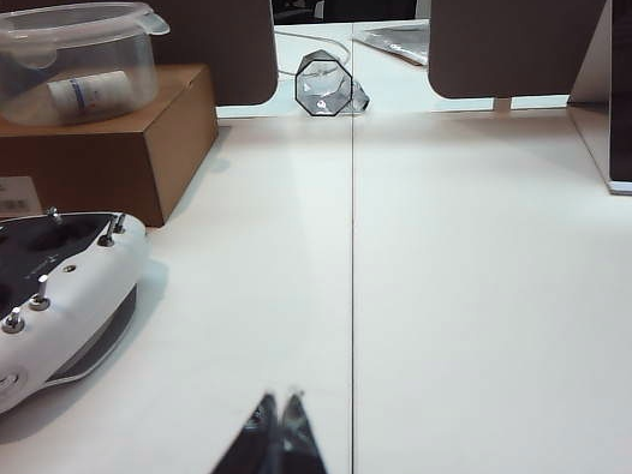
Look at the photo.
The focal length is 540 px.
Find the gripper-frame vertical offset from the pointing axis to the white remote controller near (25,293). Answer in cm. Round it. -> Down 12 centimeters
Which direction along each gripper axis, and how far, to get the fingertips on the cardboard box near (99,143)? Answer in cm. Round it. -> Left 19 centimeters, then down 10 centimeters, then forward 35 centimeters
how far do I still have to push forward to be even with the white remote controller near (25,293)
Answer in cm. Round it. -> 18 centimeters
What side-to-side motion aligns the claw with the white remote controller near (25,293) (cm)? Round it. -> Left 17 centimeters
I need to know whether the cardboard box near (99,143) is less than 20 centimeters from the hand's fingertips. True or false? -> False
